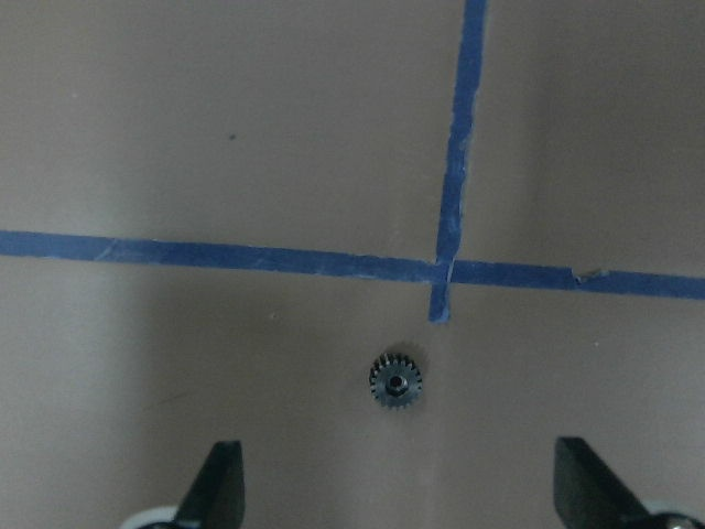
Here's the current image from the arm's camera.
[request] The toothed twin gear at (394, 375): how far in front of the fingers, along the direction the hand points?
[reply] 50 mm
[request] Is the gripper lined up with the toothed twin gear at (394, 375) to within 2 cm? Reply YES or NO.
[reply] YES
